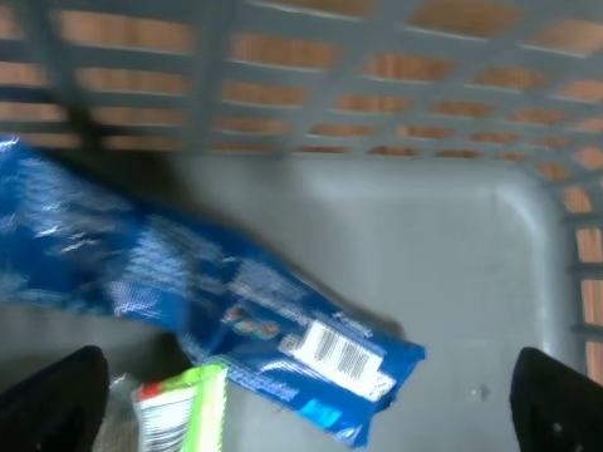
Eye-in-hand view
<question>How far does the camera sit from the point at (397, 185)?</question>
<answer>21.2 cm</answer>
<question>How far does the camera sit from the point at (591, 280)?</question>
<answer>22.6 cm</answer>
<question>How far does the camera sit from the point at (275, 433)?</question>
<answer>19.0 cm</answer>
